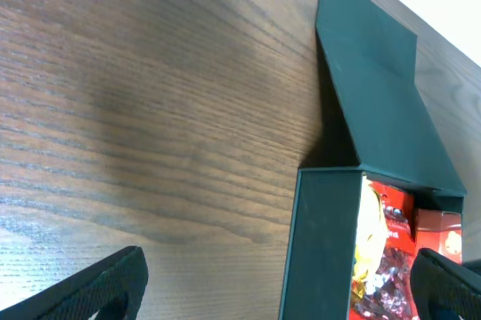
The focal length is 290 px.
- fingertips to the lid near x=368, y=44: 35.8 cm
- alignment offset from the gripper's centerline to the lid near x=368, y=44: 11.9 cm right, 4.4 cm up
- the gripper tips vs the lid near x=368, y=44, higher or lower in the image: lower
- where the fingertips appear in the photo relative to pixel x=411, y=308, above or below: above
